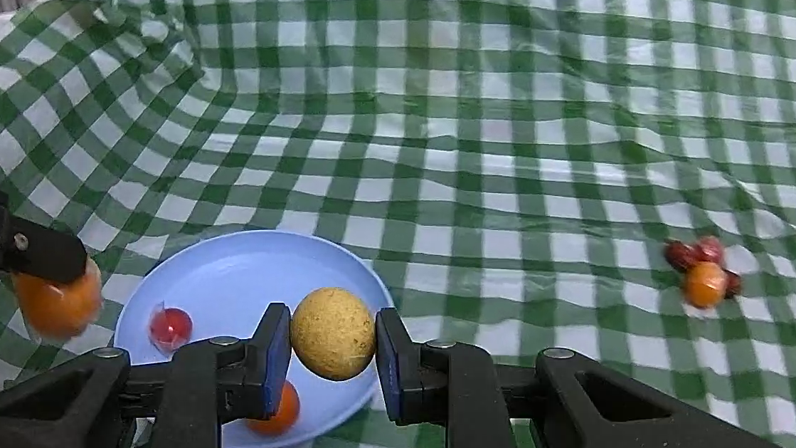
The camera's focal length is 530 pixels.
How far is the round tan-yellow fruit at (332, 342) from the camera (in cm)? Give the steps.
Real span ≈ 2.4 cm
Edges: (332, 287), (332, 380)
Span in pixels = 380 − 287 = 93 px
Depth = focal length × real span ÷ span in pixels = 530 × 2.4 ÷ 93 = 13.7 cm
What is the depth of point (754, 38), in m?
0.499
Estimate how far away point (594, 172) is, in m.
0.517
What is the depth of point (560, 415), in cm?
7.4
